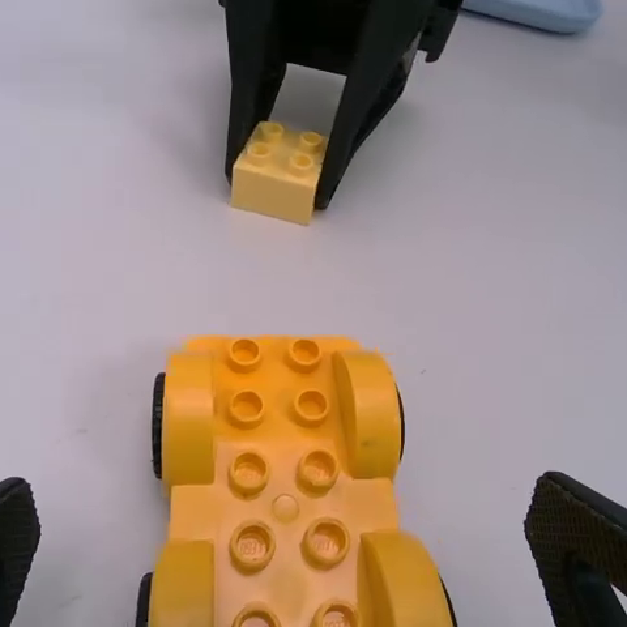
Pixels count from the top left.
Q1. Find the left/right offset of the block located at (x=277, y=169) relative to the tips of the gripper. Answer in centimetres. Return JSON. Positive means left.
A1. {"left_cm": 0.2}

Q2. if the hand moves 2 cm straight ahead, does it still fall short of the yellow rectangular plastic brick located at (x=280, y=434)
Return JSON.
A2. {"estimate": true}

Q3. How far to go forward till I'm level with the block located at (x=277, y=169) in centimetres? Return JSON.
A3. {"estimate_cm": 12.9}

